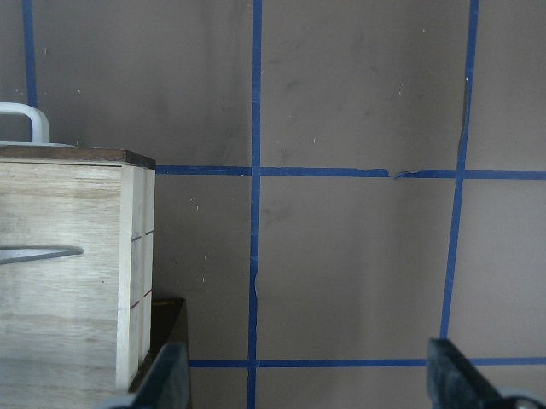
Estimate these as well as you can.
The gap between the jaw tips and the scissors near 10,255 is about 30 cm.
